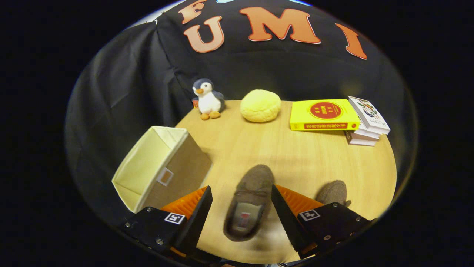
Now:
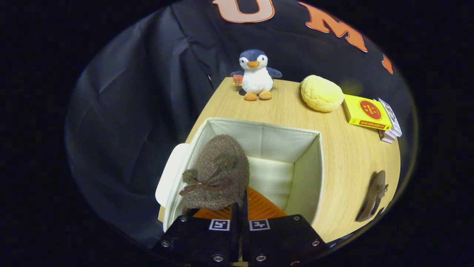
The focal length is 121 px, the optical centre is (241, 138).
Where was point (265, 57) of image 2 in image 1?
[208, 83]
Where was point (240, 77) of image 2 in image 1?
[196, 102]
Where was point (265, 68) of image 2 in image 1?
[211, 92]
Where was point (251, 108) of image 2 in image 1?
[202, 125]
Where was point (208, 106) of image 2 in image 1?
[178, 125]
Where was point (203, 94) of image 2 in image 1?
hidden
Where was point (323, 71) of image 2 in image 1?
[276, 84]
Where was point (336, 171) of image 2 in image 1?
hidden
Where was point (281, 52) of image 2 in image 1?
[238, 75]
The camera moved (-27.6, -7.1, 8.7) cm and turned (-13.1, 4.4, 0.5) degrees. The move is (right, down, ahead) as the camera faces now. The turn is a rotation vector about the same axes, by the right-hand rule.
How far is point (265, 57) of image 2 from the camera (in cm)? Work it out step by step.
In image 1: (208, 83)
Lens distortion: too large to triangulate
Depth by eye ~ 32.9 cm
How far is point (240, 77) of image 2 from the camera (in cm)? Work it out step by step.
In image 1: (196, 102)
Lens distortion: too large to triangulate
Depth by eye ~ 41.7 cm
